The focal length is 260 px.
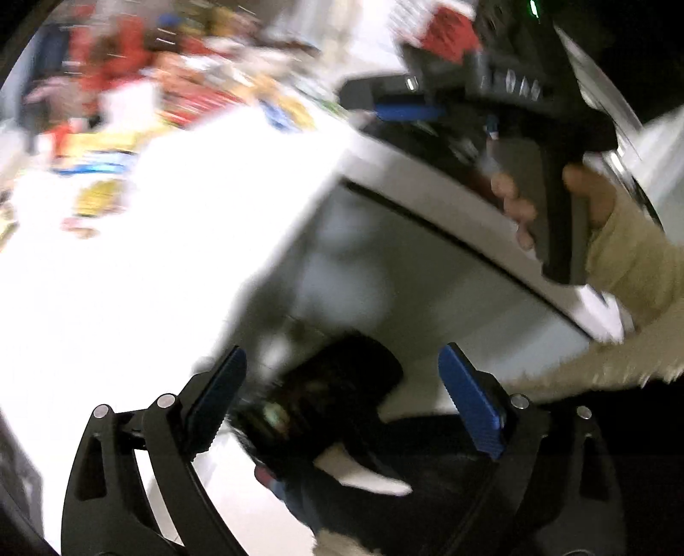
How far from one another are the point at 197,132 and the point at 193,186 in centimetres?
13.1

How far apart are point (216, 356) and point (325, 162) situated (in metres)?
0.283

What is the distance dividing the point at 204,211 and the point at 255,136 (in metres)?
0.166

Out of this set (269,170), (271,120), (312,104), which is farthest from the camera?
(312,104)

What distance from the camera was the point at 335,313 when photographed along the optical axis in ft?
2.300

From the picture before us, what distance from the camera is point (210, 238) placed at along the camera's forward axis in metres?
0.225

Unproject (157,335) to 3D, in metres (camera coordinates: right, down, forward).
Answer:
(-0.147, 0.045, 0.167)

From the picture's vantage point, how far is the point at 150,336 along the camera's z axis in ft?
0.536

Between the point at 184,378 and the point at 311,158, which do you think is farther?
the point at 311,158

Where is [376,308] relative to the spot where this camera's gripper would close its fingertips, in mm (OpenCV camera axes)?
(80, 36, 497)

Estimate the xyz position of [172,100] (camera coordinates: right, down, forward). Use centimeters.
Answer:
(-30.1, -31.2, 30.7)

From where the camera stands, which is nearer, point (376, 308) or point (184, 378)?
point (184, 378)

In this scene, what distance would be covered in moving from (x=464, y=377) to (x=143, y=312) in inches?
8.92

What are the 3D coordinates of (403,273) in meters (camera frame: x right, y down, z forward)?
(0.120, -0.009, 0.520)

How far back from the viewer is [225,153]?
0.292 metres

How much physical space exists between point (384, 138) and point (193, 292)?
41.8 centimetres

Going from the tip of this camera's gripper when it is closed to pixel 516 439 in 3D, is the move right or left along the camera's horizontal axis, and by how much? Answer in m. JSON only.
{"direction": "right", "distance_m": 0.047}

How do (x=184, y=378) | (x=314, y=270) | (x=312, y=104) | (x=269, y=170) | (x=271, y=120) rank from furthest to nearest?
(x=314, y=270), (x=312, y=104), (x=271, y=120), (x=269, y=170), (x=184, y=378)

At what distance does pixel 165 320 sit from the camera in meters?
0.175

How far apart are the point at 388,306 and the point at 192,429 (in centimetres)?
57.0

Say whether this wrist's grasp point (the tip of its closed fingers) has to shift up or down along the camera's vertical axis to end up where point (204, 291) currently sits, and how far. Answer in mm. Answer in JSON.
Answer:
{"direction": "up", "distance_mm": 24}

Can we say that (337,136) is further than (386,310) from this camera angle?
No

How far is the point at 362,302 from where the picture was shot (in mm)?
631

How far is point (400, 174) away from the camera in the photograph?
1.270ft

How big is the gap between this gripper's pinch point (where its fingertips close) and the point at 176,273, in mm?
165

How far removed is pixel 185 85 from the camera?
297mm

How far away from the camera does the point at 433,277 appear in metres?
0.503
